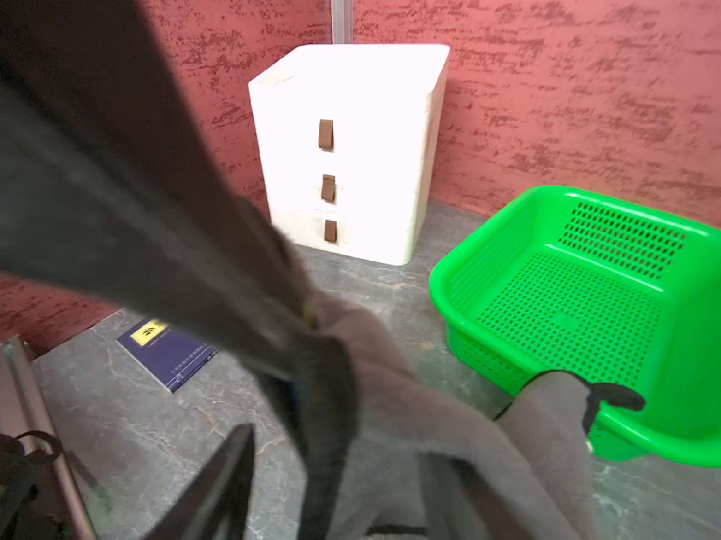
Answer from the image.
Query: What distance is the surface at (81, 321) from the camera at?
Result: 47 centimeters.
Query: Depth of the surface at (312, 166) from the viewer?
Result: 49 centimeters.
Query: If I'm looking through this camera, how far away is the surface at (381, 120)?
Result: 42 centimeters.
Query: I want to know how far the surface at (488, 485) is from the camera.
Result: 7 centimeters.
